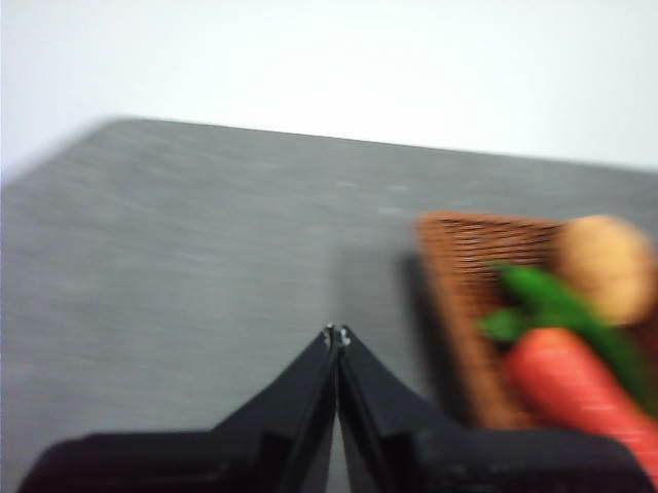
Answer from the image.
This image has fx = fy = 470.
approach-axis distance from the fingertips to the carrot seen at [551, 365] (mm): 127
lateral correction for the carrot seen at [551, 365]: right
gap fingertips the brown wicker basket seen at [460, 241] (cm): 29.4
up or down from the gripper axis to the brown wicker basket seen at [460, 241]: down
